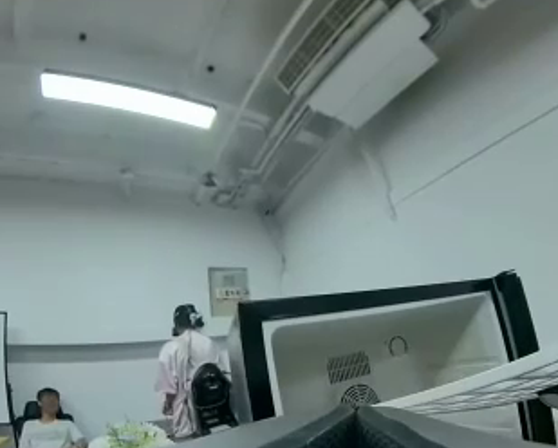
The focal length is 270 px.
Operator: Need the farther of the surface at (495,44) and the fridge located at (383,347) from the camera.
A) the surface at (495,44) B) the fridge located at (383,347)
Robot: A)
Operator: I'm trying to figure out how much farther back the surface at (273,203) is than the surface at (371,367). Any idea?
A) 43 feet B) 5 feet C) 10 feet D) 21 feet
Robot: C)
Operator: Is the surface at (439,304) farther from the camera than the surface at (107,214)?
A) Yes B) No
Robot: B)
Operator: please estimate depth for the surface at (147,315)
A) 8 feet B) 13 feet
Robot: A)
